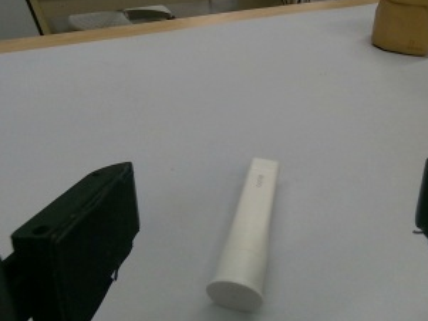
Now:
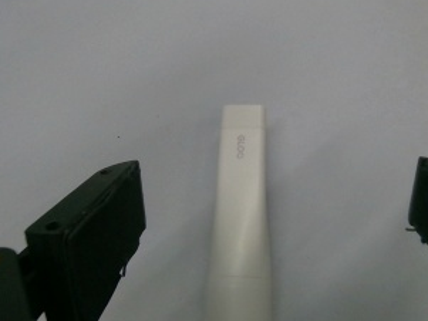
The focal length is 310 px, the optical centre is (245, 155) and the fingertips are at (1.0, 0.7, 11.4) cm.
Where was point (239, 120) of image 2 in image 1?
[262, 166]
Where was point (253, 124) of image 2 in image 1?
[271, 170]
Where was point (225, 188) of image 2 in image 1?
[245, 201]
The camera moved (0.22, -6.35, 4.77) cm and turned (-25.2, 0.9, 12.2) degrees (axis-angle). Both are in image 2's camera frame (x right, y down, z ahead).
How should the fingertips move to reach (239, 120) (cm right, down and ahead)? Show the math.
Match in image 1: (262, 166)
Lens distortion: small
With the camera's turn undone = (262, 166) rotated by (25.2, -0.9, -12.2) degrees = (245, 20)
Disparity in y = 20 − 120 = -100 px
Pixels from centre = 20 − 155 = -135 px
Depth = (focal length × move down − pixels from centre × move ahead) / disparity = (310 × (-6.35) − (-135) × 4.77) / (-100) = (-1968.5 − (-643.95)) / (-100) = -1324.55 / (-100) = 13.2 cm
Right of the camera = (x − centre x) × depth / focal length = (239 − 245) × 13.2 / 310 = -0.3 cm
Down from the camera = (y − centre y) × depth / focal length = (120 − 155) × 13.2 / 310 = -1.5 cm
Offset = (right, down, depth) − fingertips = (-0.3, -1.5, 13.2) − (1.0, 0.7, 11.4) = (-1.3, -2.2, 1.8) cm
Between the fingers? no
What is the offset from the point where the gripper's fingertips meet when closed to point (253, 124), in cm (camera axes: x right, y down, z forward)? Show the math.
Match in image 1: (271, 170)
Lens distortion: small
With the camera's turn undone = (271, 170) rotated by (25.2, -0.9, -12.2) degrees = (255, 22)
Disparity in y = 22 − 124 = -102 px
Pixels from centre = 22 − 155 = -133 px
Depth = (focal length × move down − pixels from centre × move ahead) / disparity = (310 × (-6.35) − (-133) × 4.77) / (-102) = (-1968.5 − (-634.41)) / (-102) = -1334.09 / (-102) = 13.1 cm
Right of the camera = (x − centre x) × depth / focal length = (253 − 245) × 13.1 / 310 = 0.3 cm
Down from the camera = (y − centre y) × depth / focal length = (124 − 155) × 13.1 / 310 = -1.3 cm
Offset = (right, down, depth) − fingertips = (0.3, -1.3, 13.1) − (1.0, 0.7, 11.4) = (-0.7, -2.0, 1.7) cm
Between the fingers? no
